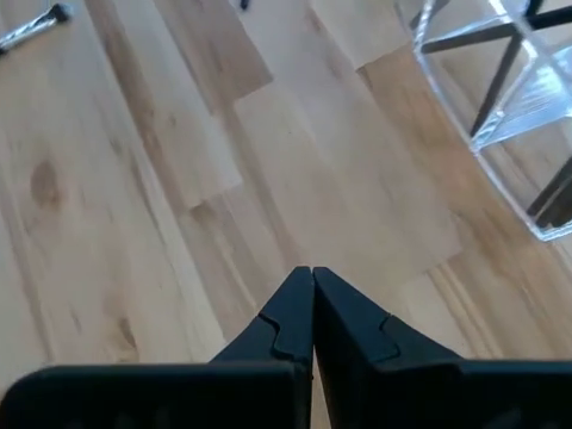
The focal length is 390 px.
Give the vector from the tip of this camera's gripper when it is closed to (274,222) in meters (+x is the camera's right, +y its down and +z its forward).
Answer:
(-0.015, -0.014, 0.099)

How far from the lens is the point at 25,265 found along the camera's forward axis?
8.57 inches

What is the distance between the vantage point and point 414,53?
227mm

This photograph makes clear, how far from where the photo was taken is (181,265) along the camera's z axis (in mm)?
208

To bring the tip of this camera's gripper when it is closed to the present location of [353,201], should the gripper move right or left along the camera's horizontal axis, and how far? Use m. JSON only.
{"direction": "right", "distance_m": 0.027}

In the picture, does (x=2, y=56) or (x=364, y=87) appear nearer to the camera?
(x=364, y=87)

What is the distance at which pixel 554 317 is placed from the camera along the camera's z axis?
0.594 feet

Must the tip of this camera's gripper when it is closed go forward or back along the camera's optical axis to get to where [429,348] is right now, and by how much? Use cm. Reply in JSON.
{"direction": "back", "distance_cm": 4.6}

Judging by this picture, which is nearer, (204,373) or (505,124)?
(204,373)

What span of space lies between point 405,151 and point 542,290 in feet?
0.31

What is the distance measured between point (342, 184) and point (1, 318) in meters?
0.20

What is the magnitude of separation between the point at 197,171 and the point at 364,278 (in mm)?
111

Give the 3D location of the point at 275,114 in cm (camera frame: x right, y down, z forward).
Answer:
(-0.6, -5.8, 22.6)

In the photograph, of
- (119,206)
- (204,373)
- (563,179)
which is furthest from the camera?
(119,206)

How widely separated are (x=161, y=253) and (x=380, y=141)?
136 millimetres

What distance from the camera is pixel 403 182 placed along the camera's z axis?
20.7 cm

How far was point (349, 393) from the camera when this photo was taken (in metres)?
0.07

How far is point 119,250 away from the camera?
214 millimetres

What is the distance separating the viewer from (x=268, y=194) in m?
0.21

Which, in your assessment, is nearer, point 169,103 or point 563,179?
point 563,179

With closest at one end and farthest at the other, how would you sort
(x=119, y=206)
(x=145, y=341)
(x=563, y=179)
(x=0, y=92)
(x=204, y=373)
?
(x=204, y=373) < (x=563, y=179) < (x=145, y=341) < (x=119, y=206) < (x=0, y=92)

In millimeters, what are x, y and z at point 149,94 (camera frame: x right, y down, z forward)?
(-86, -75, 240)

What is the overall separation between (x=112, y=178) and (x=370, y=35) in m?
0.18

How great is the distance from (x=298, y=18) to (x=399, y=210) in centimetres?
13.8

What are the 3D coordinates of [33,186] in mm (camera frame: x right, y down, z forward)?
(-154, -17, 231)

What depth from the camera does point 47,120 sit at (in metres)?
0.24

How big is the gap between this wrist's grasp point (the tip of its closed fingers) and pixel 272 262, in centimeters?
9.5
